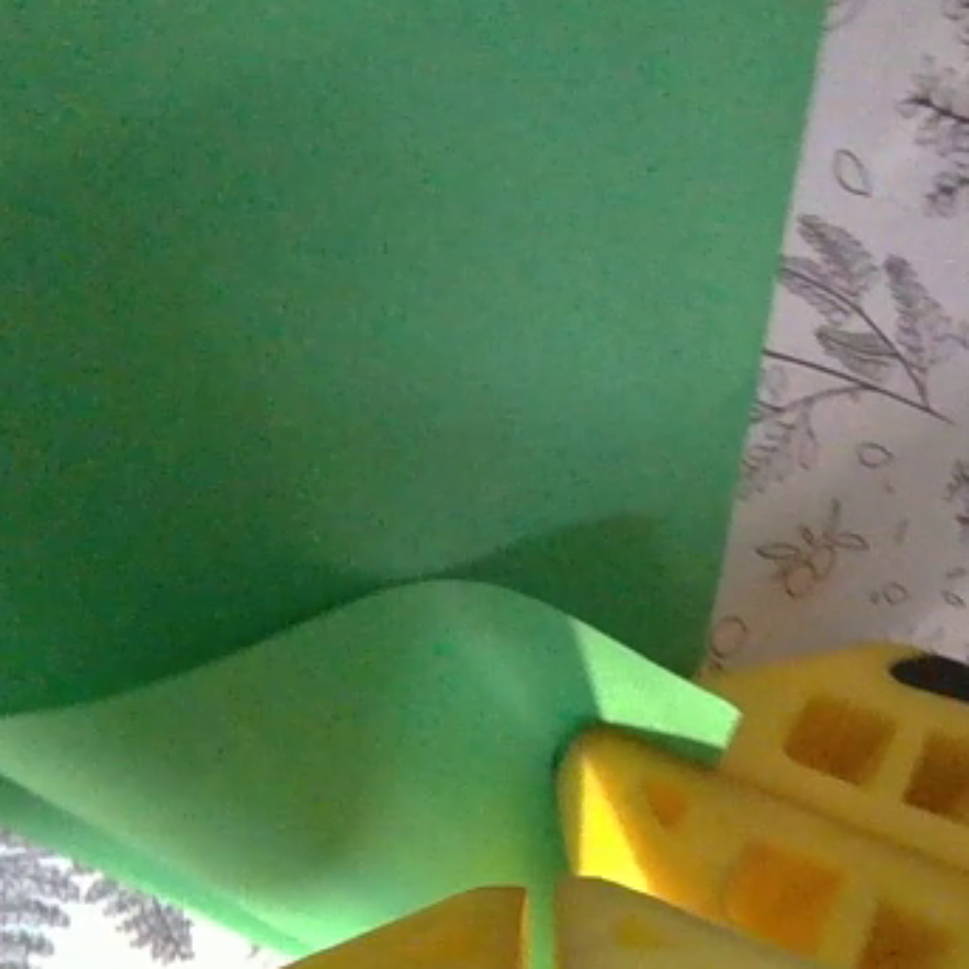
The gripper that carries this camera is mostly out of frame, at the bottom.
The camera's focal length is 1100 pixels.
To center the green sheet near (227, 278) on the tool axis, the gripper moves 0.027 m left and 0.050 m up.
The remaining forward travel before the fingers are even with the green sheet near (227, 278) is 1 inch.
